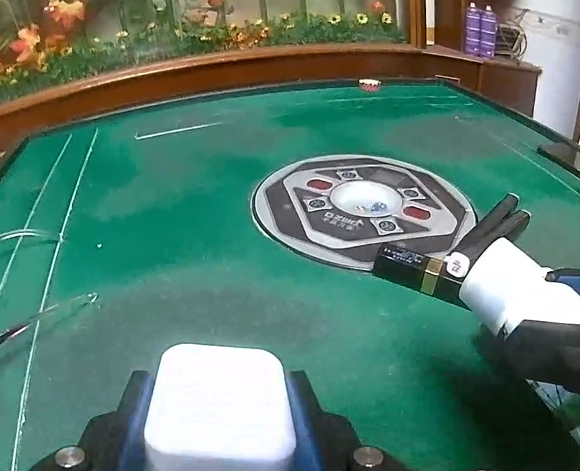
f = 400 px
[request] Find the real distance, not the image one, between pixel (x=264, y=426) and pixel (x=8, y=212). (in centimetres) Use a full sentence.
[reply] The 3D distance between pixel (x=264, y=426) and pixel (x=8, y=212) comes to 38.8 centimetres.
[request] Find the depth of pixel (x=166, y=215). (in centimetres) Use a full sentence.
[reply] From the lens, pixel (x=166, y=215) is about 31.9 centimetres away.
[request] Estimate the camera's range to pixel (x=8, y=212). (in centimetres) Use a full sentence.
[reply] Relative to the camera, pixel (x=8, y=212) sits at a depth of 34.2 centimetres.
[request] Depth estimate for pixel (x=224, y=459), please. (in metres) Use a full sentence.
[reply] From the lens, pixel (x=224, y=459) is about 0.082 metres away.
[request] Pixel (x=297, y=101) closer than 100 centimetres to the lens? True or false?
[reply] True.
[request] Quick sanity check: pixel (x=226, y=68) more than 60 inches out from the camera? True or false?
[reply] False.
